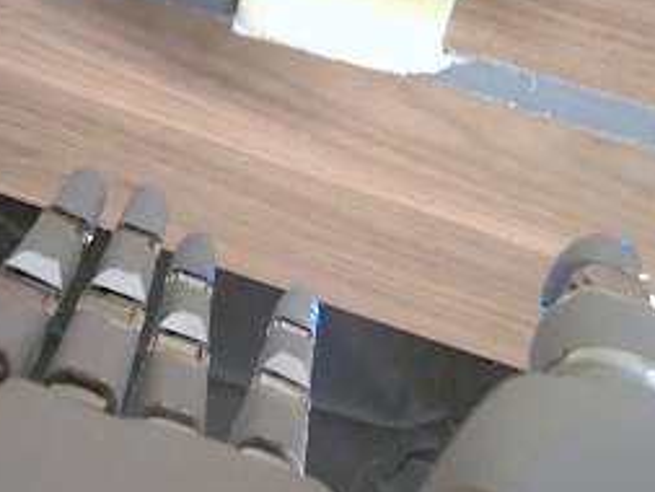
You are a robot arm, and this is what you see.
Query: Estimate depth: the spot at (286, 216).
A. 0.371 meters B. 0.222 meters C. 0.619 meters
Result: A
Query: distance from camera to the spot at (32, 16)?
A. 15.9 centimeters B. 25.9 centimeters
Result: B
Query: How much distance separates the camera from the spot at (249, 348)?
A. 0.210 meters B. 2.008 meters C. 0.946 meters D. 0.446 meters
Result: D
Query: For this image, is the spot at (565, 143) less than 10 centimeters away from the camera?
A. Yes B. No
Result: B
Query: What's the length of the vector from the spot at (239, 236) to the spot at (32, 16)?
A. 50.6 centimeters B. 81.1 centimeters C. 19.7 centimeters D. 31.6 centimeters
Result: C
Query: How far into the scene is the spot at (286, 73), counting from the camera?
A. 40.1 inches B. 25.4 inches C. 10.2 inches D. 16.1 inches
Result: C
